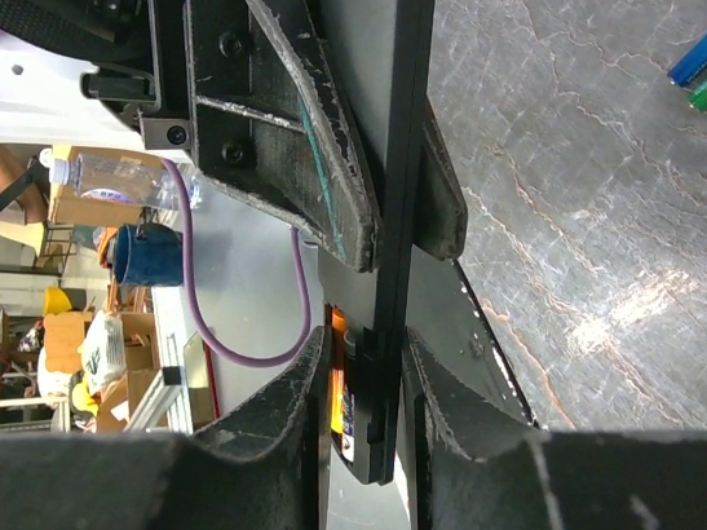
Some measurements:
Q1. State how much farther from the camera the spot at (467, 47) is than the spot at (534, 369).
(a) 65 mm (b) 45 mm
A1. a

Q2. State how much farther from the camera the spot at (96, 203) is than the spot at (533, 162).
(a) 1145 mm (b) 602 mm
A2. b

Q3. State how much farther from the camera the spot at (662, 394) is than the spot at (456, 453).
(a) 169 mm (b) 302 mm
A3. a

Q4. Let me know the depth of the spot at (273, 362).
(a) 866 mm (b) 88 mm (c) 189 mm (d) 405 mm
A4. d

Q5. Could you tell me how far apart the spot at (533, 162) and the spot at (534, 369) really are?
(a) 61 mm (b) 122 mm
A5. b

